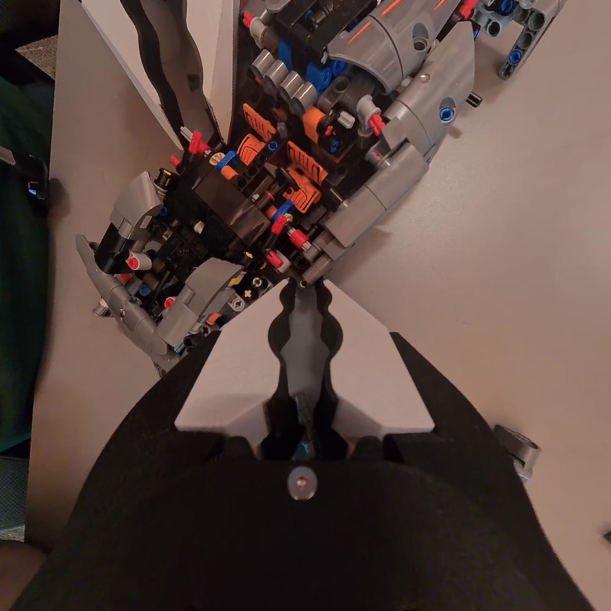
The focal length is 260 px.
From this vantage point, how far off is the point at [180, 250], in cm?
13.5 cm

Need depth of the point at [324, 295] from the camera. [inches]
4.7 in

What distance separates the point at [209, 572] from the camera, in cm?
3.9 cm

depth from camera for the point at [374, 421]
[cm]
6.4 cm

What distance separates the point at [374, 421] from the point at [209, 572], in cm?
4.2 cm

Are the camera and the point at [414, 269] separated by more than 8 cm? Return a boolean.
true

